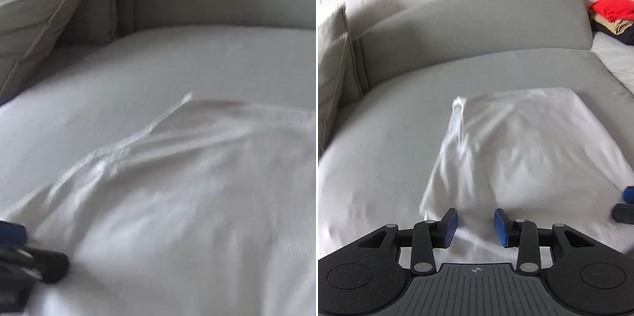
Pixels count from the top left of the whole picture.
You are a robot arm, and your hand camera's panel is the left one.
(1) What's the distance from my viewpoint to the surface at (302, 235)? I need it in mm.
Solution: About 194 mm.
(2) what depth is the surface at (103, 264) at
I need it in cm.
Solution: Looks like 21.5 cm.
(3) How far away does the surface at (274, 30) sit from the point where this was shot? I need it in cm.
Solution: 58.2 cm, roughly.
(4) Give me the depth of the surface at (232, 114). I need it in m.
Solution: Around 0.315 m.
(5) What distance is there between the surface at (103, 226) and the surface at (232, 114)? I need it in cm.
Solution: Somewhere around 13.3 cm.
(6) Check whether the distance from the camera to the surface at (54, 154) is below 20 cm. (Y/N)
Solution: N
